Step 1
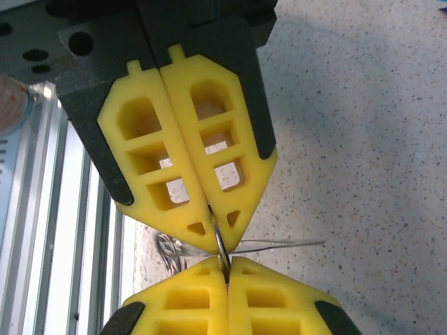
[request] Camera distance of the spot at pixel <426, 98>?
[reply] Roughly 286 millimetres from the viewpoint.
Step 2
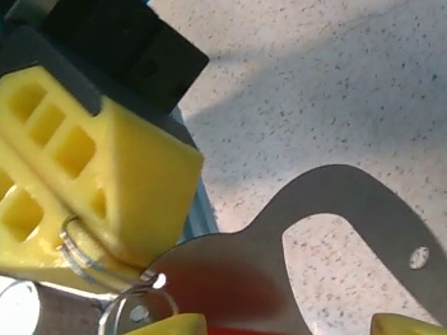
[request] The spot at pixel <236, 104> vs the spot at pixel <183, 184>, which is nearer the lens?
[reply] The spot at pixel <183, 184> is closest.
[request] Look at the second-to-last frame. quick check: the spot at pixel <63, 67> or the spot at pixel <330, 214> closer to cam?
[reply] I'd say the spot at pixel <63, 67>.
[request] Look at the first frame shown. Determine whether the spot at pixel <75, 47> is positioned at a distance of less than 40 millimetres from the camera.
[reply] no
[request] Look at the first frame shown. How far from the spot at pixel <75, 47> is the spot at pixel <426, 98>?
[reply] About 335 millimetres apart.
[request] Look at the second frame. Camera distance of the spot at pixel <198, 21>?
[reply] Depth: 543 millimetres.
